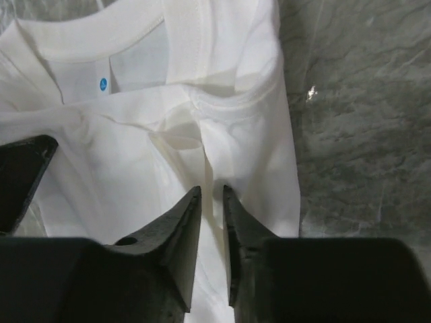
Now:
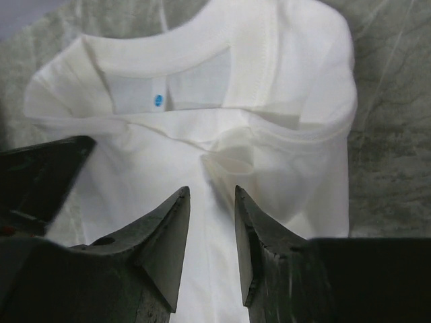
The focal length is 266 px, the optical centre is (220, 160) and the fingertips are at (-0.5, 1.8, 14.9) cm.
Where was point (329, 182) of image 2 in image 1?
[271, 147]
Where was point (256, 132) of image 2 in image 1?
[197, 105]
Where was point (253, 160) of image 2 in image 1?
[200, 135]
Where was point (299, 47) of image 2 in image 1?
[231, 10]
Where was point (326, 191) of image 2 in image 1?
[273, 158]
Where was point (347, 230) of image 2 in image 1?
[299, 196]
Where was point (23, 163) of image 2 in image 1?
out of view
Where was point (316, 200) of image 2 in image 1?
[264, 169]
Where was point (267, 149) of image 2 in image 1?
[209, 122]
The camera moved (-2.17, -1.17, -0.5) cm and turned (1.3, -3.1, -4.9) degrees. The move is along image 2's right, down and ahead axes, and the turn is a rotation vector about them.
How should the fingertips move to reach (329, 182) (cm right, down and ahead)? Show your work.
In image 1: (271, 147)
Lens distortion: small
With the camera's turn undone = (271, 147) rotated by (-1.3, 3.1, 4.9) degrees = (287, 158)
Parallax in x = 287 − 329 = -42 px
Pixels from centre = 287 − 220 = 67 px
Depth = (focal length × move right − pixels from centre × move ahead) ÷ parallax = (266 × (-2.17) − 67 × (-0.5)) ÷ (-42) = (-577.22 − (-33.5)) ÷ (-42) = -543.72 ÷ (-42) = 12.9 cm
Right of the camera = (x − centre x) × depth ÷ focal length = (329 − 220) × 12.9 ÷ 266 = 5.3 cm
Down from the camera = (y − centre y) × depth ÷ focal length = (182 − 160) × 12.9 ÷ 266 = 1.1 cm
Offset = (right, down, depth) − fingertips = (5.3, 1.1, 12.9) − (-0.5, 1.8, 14.9) = (5.8, -0.7, -2.0) cm
Between the fingers? no
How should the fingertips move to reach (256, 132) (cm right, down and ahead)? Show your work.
In image 1: (197, 105)
Lens distortion: small
With the camera's turn undone = (197, 105) rotated by (-1.3, 3.1, 4.9) degrees = (216, 110)
Parallax in x = 216 − 256 = -40 px
Pixels from centre = 216 − 220 = -4 px
Depth = (focal length × move right − pixels from centre × move ahead) ÷ parallax = (266 × (-2.17) − (-4) × (-0.5)) ÷ (-40) = (-577.22 − 2) ÷ (-40) = -579.22 ÷ (-40) = 14.5 cm
Right of the camera = (x − centre x) × depth ÷ focal length = (256 − 220) × 14.5 ÷ 266 = 2.0 cm
Down from the camera = (y − centre y) × depth ÷ focal length = (132 − 160) × 14.5 ÷ 266 = -1.5 cm
Offset = (right, down, depth) − fingertips = (2.0, -1.5, 14.5) − (-0.5, 1.8, 14.9) = (2.5, -3.3, -0.4) cm
Between the fingers? no
